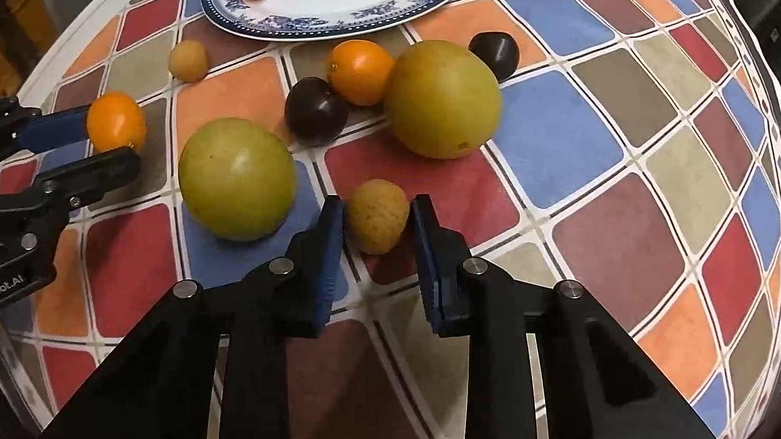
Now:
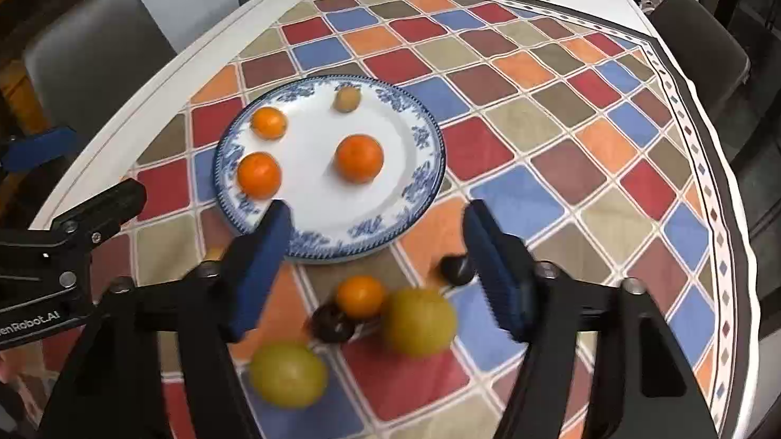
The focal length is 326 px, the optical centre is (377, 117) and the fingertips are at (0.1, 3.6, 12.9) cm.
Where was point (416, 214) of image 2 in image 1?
out of view
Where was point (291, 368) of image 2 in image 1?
[237, 152]
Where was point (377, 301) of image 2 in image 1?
[382, 65]
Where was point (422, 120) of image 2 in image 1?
out of view
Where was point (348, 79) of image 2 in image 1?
out of view
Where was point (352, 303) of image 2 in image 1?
[346, 70]
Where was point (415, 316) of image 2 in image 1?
[433, 76]
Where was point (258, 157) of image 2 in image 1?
out of view
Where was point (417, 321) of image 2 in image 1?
[437, 81]
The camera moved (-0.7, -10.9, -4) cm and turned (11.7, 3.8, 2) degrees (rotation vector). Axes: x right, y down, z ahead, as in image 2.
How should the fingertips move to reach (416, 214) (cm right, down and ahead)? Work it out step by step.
Same point in image 1: out of view, so can't triangulate
Depth by eye ≈ 24.2 cm
Right of the camera ≈ 3.0 cm
Down from the camera ≈ 7.4 cm
Offset = (right, down, depth) - fingertips = (3.0, 7.4, 24.2) - (0.1, 3.6, 12.9) = (2.9, 3.8, 11.3) cm
Would closing now pinch that exact spot? no
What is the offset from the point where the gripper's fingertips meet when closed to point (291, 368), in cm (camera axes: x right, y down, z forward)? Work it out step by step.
Same point in image 1: (237, 152)
Lens distortion: too large to triangulate
Depth by eye ≈ 13.8 cm
Right of the camera ≈ -4.8 cm
Down from the camera ≈ 14.1 cm
Offset = (right, down, depth) - fingertips = (-4.8, 14.1, 13.8) - (0.1, 3.6, 12.9) = (-4.9, 10.5, 0.9) cm
Would closing now pinch that exact spot? no
